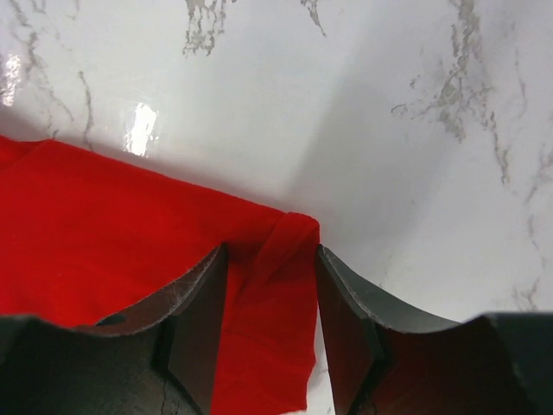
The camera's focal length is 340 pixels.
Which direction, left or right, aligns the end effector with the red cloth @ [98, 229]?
left
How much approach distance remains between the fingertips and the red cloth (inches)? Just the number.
0.4
